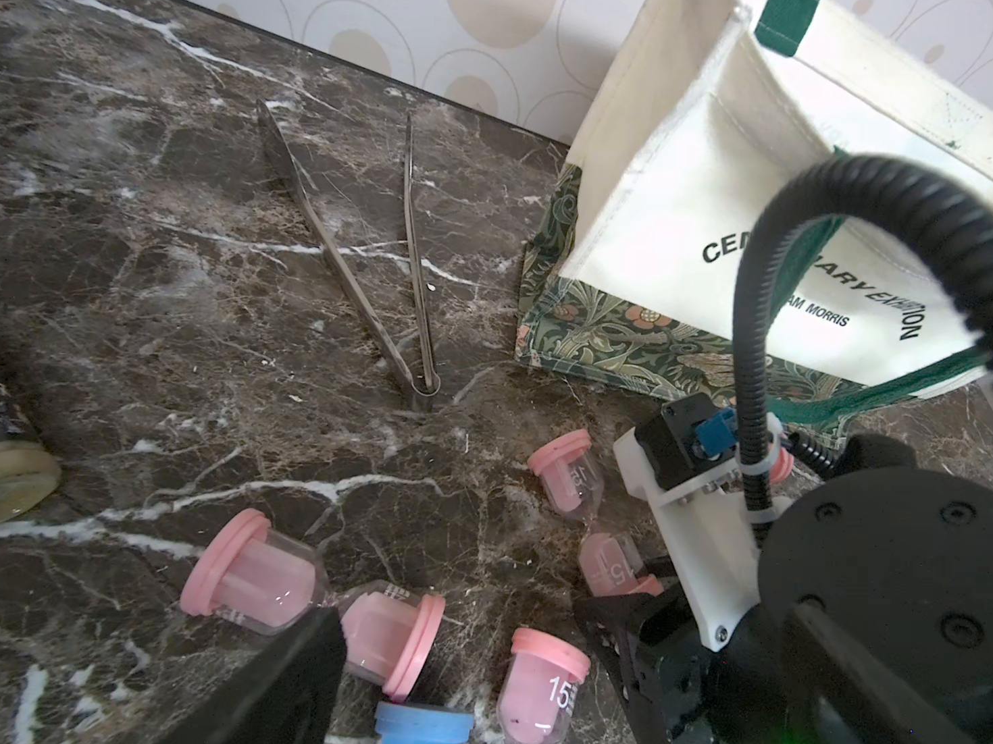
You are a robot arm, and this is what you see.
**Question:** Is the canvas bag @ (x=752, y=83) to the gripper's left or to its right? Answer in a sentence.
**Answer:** Compared with the jaws, the canvas bag @ (x=752, y=83) is off to the right.

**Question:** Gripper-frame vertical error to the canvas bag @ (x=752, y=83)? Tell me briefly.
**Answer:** The gripper should go 4.1 inches up.

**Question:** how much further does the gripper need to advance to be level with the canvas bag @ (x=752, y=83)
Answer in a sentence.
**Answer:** The along-axis distance from the fingertips to the canvas bag @ (x=752, y=83) works out to 5.8 inches.

